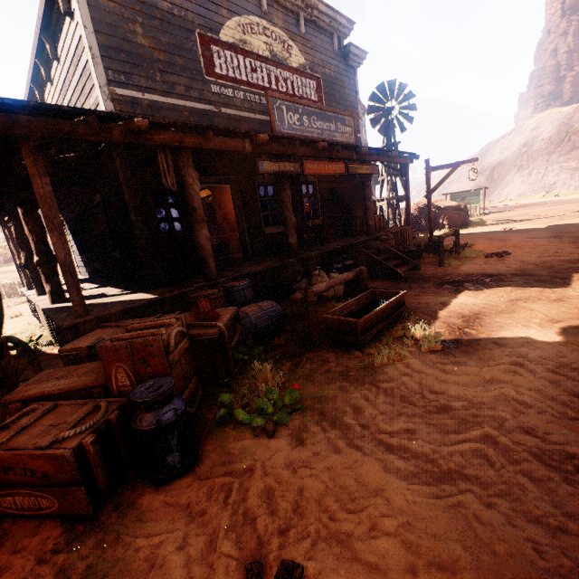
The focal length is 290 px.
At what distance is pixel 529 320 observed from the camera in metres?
4.27

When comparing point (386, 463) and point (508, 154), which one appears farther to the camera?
point (508, 154)

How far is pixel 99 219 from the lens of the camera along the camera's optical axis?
8141 mm

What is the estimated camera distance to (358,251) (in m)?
8.30

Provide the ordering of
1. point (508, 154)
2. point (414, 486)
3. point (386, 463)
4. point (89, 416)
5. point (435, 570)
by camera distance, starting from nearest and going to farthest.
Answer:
point (435, 570)
point (414, 486)
point (386, 463)
point (89, 416)
point (508, 154)

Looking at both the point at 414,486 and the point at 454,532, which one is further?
the point at 414,486

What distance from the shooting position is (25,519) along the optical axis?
2236 mm

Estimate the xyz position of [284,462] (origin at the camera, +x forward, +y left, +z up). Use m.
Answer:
(2.42, 0.04, -1.45)

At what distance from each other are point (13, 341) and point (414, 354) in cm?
508

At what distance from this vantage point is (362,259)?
829 cm

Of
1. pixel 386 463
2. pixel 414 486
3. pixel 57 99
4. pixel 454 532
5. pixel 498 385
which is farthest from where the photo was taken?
pixel 57 99

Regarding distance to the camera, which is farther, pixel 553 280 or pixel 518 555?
pixel 553 280

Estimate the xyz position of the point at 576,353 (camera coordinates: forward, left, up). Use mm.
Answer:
(3279, -3254, -722)

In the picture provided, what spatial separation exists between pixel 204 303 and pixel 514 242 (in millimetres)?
11600

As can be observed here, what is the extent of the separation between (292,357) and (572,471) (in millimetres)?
2949

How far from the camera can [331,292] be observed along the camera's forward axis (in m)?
6.77

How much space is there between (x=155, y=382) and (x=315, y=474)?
4.99 feet

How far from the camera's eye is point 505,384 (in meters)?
2.96

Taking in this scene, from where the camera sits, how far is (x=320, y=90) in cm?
1048

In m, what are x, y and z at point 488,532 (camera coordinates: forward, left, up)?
(1.70, -1.17, -1.43)

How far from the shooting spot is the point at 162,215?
6.77 m

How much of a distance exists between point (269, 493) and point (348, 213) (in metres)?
10.6

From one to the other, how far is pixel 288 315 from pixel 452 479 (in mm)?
4248
